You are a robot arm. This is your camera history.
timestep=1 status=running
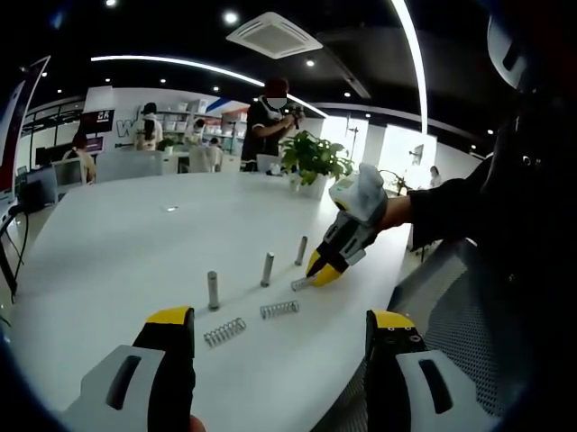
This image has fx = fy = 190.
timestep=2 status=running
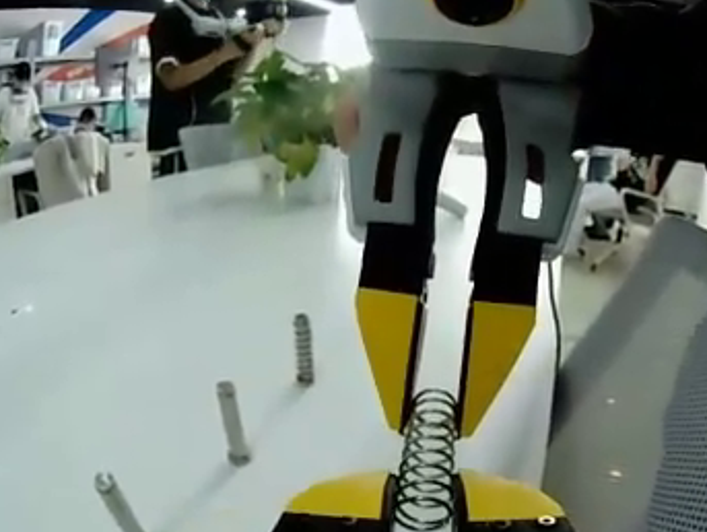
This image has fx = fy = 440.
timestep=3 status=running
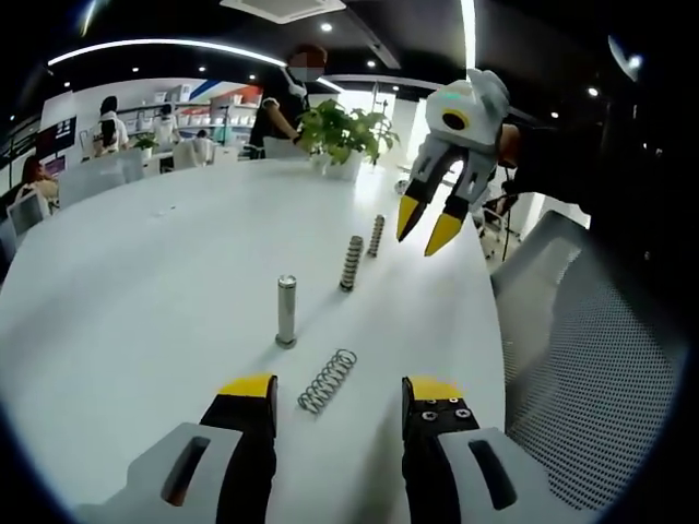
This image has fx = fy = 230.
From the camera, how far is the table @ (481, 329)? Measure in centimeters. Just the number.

21.8

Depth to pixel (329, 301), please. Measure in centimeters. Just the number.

22.0

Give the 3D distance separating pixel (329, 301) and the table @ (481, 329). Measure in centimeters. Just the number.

16.9

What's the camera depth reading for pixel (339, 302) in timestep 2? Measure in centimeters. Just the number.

48.3

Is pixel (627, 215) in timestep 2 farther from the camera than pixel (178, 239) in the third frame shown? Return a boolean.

true

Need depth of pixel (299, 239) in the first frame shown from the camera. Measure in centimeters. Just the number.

47.3

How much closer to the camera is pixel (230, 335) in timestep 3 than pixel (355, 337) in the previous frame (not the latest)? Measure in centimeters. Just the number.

25.1

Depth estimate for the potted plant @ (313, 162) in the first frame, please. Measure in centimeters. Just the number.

88.2

